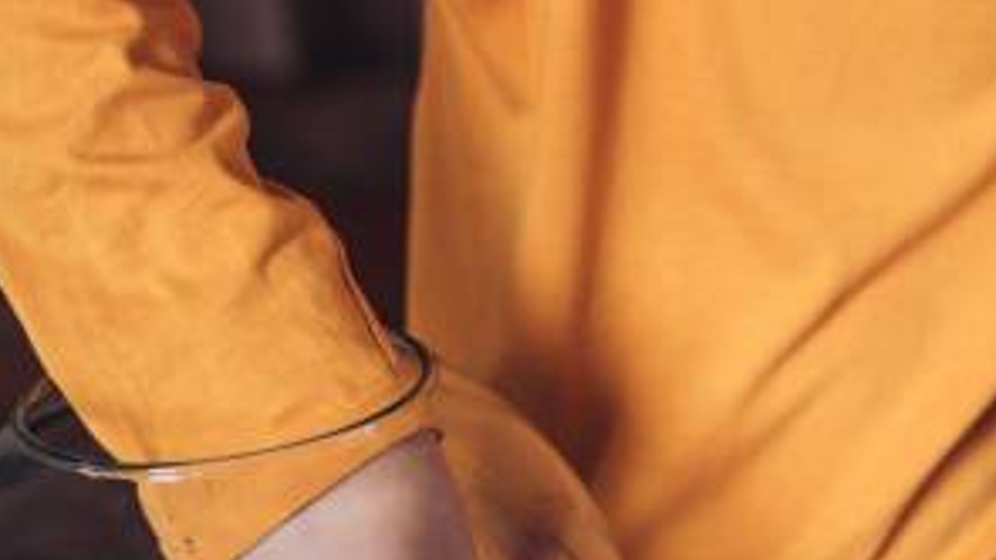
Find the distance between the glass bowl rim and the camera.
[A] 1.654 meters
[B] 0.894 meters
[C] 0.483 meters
B
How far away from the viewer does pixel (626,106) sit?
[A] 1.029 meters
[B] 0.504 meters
A
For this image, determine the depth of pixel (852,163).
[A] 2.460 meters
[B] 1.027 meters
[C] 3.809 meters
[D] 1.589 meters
B
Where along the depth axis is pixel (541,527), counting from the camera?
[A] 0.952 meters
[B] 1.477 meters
A
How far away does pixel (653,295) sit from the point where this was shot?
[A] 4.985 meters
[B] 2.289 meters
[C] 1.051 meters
C
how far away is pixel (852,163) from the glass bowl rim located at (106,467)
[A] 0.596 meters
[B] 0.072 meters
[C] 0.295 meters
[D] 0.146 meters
C
